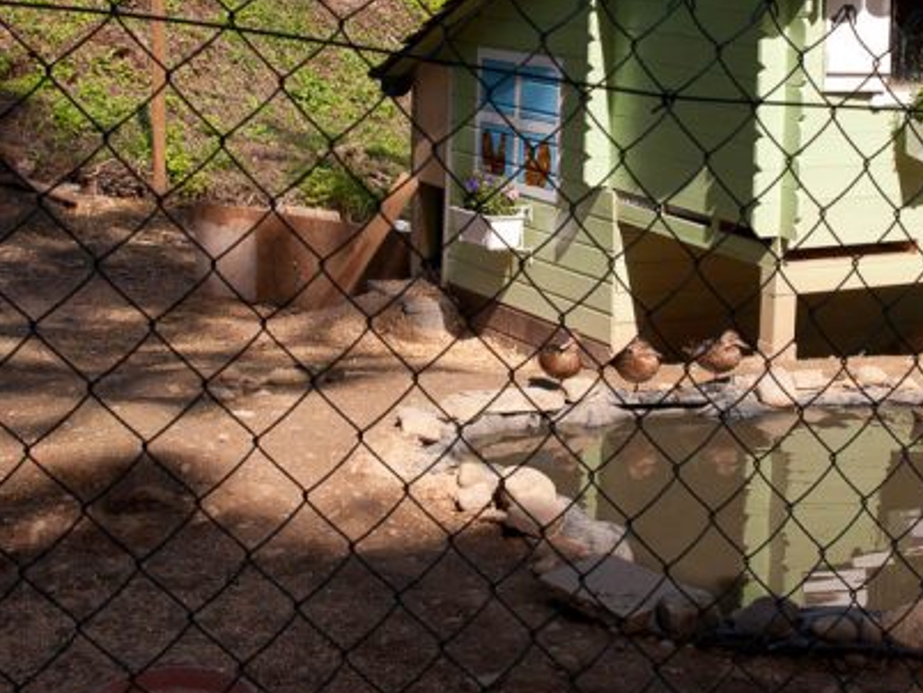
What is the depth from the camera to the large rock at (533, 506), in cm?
669.5
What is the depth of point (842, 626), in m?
5.250
